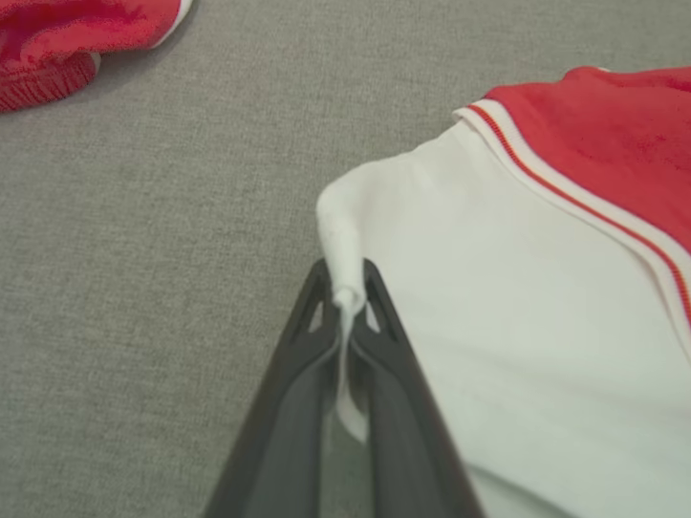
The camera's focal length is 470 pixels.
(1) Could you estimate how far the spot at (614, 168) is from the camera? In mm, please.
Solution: 179mm
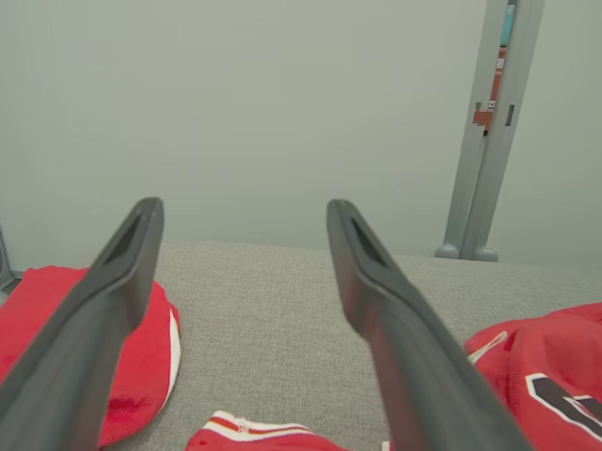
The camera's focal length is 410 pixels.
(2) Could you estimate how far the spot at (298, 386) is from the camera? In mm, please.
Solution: 299mm
